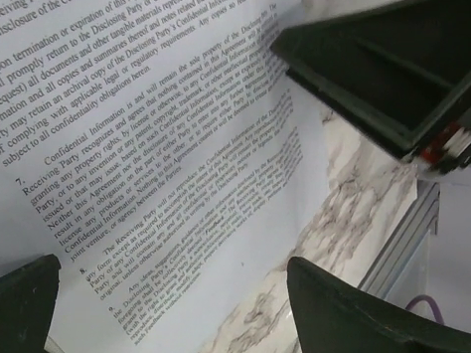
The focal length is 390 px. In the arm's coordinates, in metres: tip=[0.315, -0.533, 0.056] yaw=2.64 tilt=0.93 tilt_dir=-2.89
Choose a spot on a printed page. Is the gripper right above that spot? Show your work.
Printed page: at (111, 122)
Where the gripper would land: (120, 243)
Error right in the picture ≈ -0.002 m
Error up in the picture ≈ 0.052 m
Picture right, in the arm's axes = (cos(yaw), sin(yaw)) = (cos(2.64), sin(2.64)) = (-0.877, 0.481)
Picture up, in the arm's axes = (-sin(yaw), cos(yaw)) = (-0.481, -0.877)
Move = error right * picture right + error up * picture up = -0.002 * (-0.877, 0.481) + 0.052 * (-0.481, -0.877) = (-0.023, -0.047) m
Goal = tip + move = (0.315, -0.533) + (-0.023, -0.047) = (0.292, -0.580) m
Distance to move = sqrt((-0.023)^2 + (-0.047)^2) = 0.052 m
Lined up (within 0.02 m)? 0.052 >= 0.02, so no
